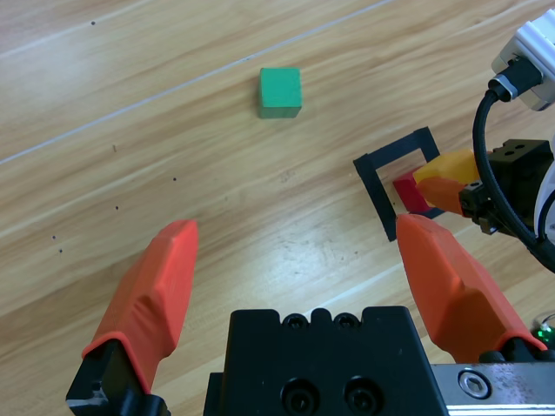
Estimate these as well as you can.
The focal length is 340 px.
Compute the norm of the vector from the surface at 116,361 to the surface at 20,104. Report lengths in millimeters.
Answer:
384 mm.
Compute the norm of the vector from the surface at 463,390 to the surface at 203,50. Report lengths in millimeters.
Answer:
391 mm.
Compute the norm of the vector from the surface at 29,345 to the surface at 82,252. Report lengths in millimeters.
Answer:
107 mm.
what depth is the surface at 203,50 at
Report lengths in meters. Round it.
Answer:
0.37 m.
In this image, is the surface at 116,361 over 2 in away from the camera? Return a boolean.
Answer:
True
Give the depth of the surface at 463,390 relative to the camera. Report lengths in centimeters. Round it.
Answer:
7 cm.
